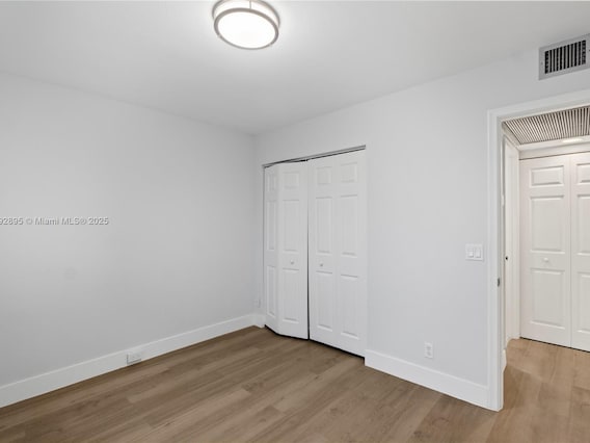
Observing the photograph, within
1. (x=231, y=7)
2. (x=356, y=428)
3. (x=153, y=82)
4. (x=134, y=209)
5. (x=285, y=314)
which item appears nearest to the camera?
(x=231, y=7)

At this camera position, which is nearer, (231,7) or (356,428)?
(231,7)

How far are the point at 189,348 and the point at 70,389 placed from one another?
3.67 ft

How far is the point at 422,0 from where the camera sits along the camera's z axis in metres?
1.71

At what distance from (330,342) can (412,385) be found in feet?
3.50

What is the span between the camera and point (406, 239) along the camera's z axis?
111 inches

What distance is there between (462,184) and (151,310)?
333 centimetres

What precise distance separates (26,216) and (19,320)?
86 centimetres

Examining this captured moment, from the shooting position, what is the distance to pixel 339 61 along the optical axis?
239cm

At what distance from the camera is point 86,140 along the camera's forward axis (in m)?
3.01

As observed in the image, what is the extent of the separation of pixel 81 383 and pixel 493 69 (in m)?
4.40

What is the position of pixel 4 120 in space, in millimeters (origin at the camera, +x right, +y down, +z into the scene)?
(-2353, -823, 2615)

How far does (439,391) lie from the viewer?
2556 millimetres

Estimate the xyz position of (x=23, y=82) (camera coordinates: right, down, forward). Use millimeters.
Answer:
(-2271, -1163, 2692)

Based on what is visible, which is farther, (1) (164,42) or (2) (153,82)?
(2) (153,82)

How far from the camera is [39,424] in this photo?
2.31 metres

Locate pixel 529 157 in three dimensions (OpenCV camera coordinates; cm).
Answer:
(294, -80, 376)

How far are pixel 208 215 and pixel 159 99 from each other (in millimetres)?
1406

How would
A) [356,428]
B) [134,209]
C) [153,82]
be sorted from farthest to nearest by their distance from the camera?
[134,209], [153,82], [356,428]

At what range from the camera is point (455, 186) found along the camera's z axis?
8.31 ft

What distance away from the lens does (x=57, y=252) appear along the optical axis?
2.85m

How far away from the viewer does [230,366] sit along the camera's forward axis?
3135 mm

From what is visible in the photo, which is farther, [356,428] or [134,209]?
[134,209]
